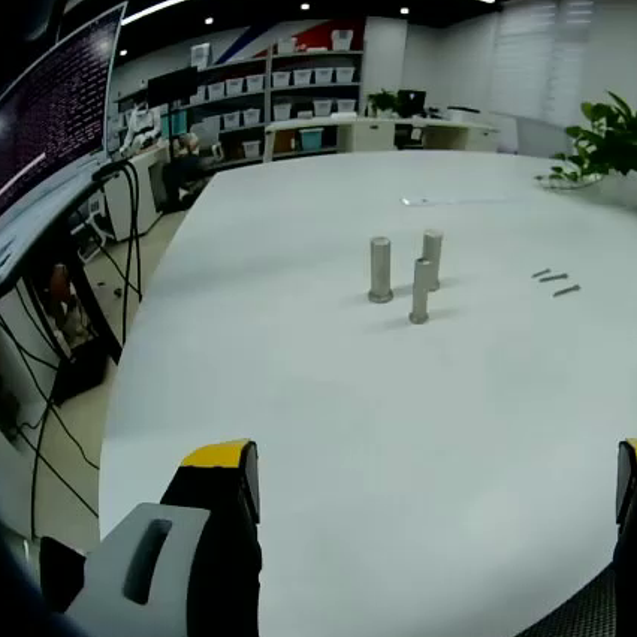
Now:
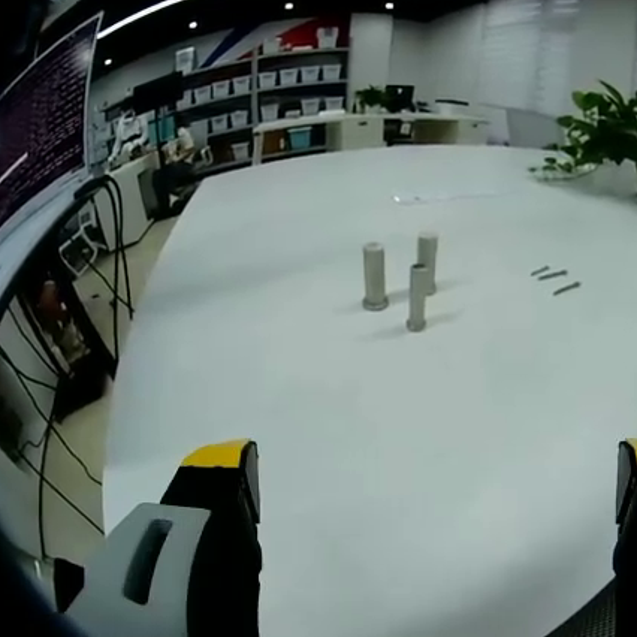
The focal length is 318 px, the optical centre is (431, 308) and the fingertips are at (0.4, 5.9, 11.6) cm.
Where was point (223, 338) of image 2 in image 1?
[229, 325]
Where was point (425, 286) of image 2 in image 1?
[429, 281]
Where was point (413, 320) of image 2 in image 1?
[416, 314]
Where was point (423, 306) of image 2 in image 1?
[426, 300]
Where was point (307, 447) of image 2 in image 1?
[307, 435]
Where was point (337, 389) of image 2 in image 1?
[339, 376]
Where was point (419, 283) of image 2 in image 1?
[423, 277]
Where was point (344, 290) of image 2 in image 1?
[350, 283]
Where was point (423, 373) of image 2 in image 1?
[424, 363]
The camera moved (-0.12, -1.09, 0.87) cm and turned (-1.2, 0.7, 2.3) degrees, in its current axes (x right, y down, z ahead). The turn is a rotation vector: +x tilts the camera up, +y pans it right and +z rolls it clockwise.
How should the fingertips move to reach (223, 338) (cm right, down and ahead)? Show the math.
Match in image 1: (229, 325)
Lens distortion: too large to triangulate
Estimated depth ≈ 25.9 cm
Right of the camera ≈ -20.1 cm
Down from the camera ≈ 2.9 cm
From the fingertips = (right, down, depth) − fingertips = (-20.1, 2.9, 25.9) − (0.4, 5.9, 11.6) = (-20.5, -3.0, 14.3) cm
Between the fingers? no
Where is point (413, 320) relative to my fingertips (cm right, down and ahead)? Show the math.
Match in image 1: (416, 314)
Lens distortion: small
Without the rotation = (416, 314) rotated by (1.2, -0.7, -2.3) degrees = (412, 308)
Disparity in y = 308 − 320 = -12 px
Pixels from centre = 308 − 308 = 0 px
Depth = (focal length × move down − pixels from centre × move ahead) ÷ disparity = (318 × (-1.09) − 0 × 0.87) ÷ (-12) = (-346.62 − 0) ÷ (-12) = -346.62 ÷ (-12) = 28.9 cm
Right of the camera = (x − centre x) × depth ÷ focal length = (413 − 431) × 28.9 ÷ 318 = -1.6 cm
Down from the camera = (y − centre y) × depth ÷ focal length = (320 − 308) × 28.9 ÷ 318 = 1.1 cm
From the fingertips = (right, down, depth) − fingertips = (-1.6, 1.1, 28.9) − (0.4, 5.9, 11.6) = (-2.0, -4.8, 17.3) cm
Between the fingers? no
